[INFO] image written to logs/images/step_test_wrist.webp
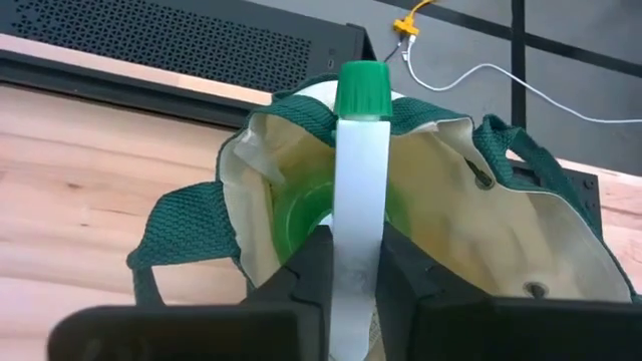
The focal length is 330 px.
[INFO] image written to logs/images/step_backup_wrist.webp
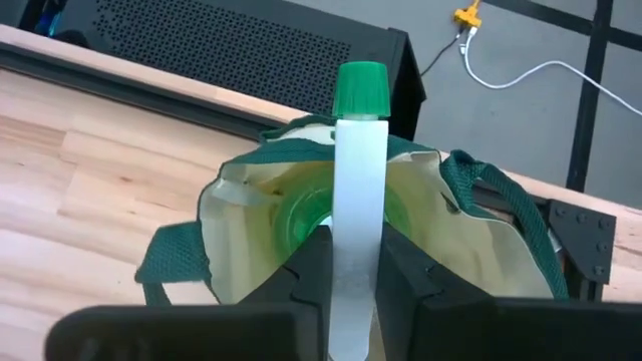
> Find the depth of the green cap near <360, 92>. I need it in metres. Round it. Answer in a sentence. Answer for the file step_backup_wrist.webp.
The green cap near <360, 92> sits about 0.09 meters away.
